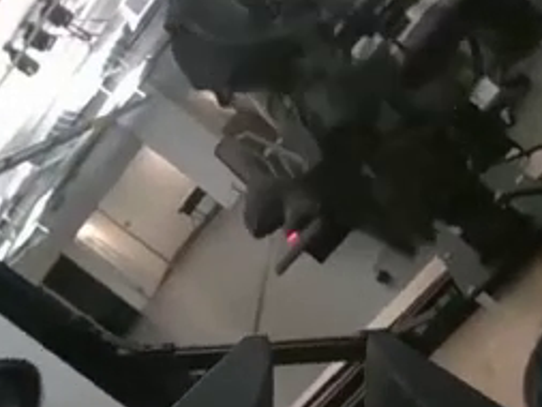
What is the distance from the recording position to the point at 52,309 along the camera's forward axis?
2.279 feet

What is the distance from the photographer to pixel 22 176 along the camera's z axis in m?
4.010

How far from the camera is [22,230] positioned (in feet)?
13.343

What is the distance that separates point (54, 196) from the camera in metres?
4.087

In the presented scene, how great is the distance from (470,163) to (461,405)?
1.975 ft

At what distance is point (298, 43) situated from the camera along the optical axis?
19.81 inches

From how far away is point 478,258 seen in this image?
2.217 ft

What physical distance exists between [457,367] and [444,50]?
652 mm

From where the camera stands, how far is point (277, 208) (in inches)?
19.24

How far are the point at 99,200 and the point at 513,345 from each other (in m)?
3.808

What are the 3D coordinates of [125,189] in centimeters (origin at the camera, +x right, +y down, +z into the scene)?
(-88.3, -8.0, 419.8)

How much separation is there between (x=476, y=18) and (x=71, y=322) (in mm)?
804

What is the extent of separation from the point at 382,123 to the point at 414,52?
0.690 m

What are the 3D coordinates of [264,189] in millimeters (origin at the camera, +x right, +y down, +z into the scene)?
(-5, -9, 484)

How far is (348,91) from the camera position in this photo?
0.497 m

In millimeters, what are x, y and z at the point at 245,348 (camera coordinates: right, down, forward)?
(-4, 21, 101)

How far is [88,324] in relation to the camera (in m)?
0.712

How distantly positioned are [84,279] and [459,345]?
3779mm
